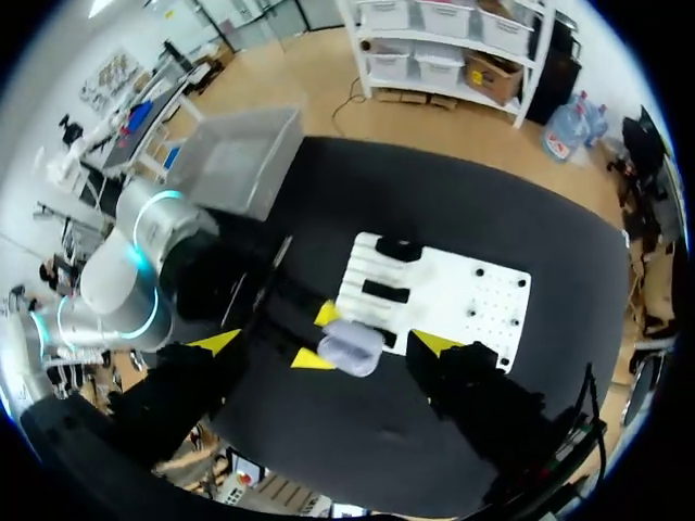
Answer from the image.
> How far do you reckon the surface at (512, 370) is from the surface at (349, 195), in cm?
about 39.9 cm
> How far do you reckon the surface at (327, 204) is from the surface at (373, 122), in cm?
about 127.7 cm
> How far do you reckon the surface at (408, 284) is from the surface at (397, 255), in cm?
about 4.6 cm
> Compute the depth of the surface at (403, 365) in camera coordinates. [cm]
about 28.9 cm
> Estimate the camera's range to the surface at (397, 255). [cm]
about 30.9 cm
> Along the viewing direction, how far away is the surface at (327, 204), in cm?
about 39.3 cm
